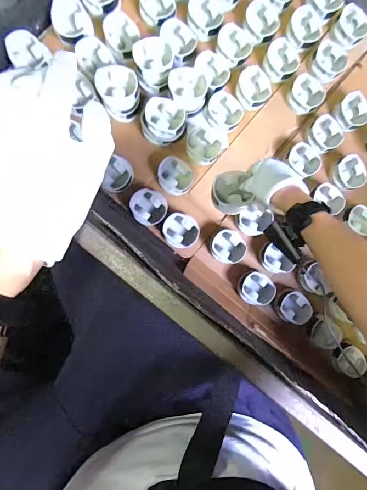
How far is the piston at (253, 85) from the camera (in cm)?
74.1
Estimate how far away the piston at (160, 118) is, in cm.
68.0
